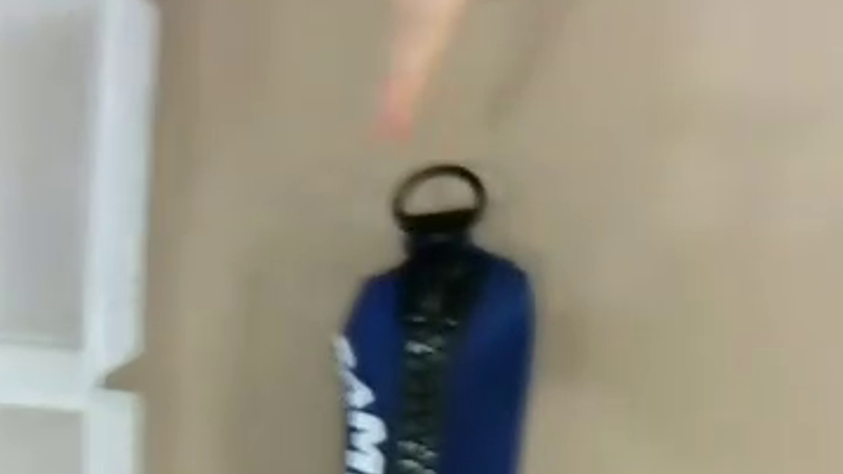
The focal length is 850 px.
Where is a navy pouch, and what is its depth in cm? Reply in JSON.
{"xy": [437, 341], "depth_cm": 32.9}
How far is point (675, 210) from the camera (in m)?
0.387
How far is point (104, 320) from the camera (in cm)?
38.5
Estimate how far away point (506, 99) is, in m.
0.399
